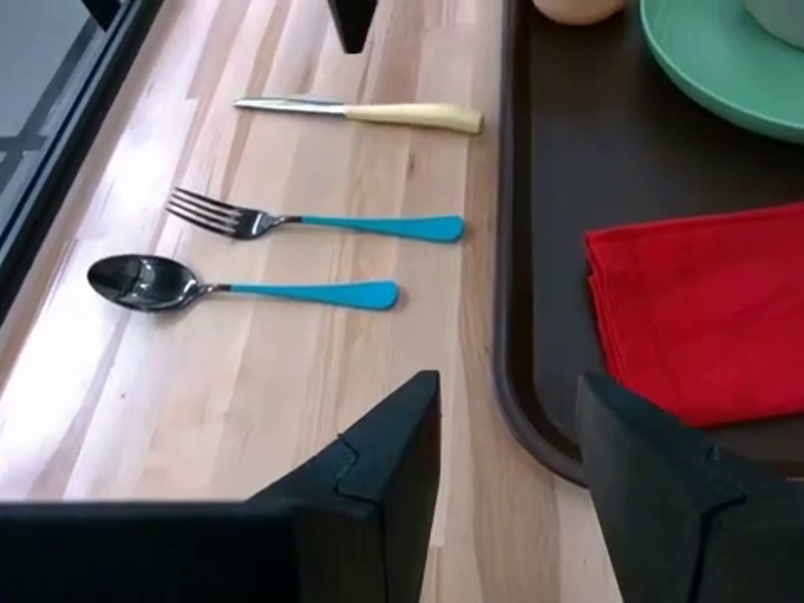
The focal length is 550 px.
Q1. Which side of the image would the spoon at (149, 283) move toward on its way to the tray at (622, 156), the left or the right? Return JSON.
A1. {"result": "right"}

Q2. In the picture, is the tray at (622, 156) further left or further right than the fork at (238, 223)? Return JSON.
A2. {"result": "right"}

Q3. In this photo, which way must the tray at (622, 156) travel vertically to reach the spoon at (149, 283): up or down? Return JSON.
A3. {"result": "down"}

